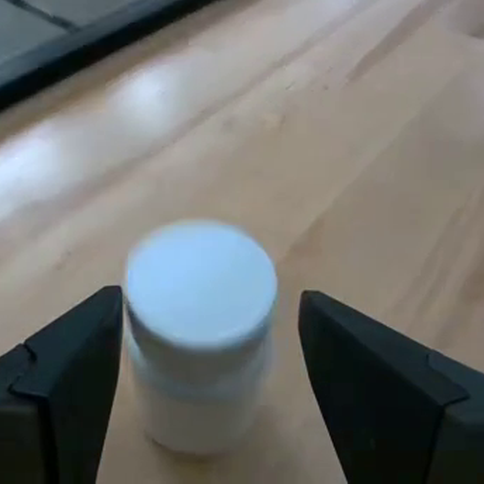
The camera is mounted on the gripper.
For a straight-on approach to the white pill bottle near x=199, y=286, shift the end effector 0.5 centimetres to the left and 0.6 centimetres up.
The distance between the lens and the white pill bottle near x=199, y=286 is 11.0 centimetres.
